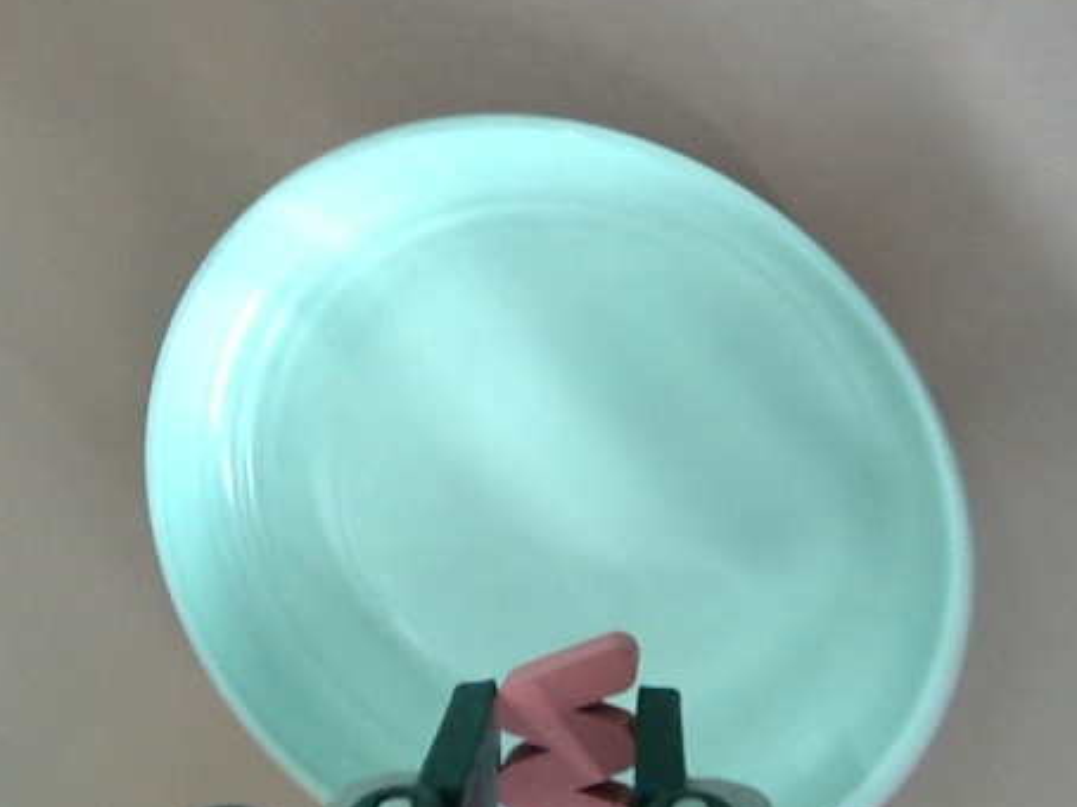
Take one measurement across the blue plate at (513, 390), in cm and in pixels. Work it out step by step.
Actual size ≈ 19.5 cm
Edge pixels: (147, 438), (961, 496)
Apparent size = √((961 - 147)² + (496 - 438)²) = 816 px
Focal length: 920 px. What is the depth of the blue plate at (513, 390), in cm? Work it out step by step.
Distance from the camera = focal length · actual size / apparent size = 920 · 19.5 / 816 = 22.0 cm
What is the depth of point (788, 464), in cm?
21.5
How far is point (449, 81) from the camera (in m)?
0.212
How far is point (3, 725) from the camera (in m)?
0.312
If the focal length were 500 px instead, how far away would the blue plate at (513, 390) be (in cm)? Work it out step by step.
Distance from the camera = focal length · actual size / apparent size = 500 · 19.5 / 816 = 11.9 cm
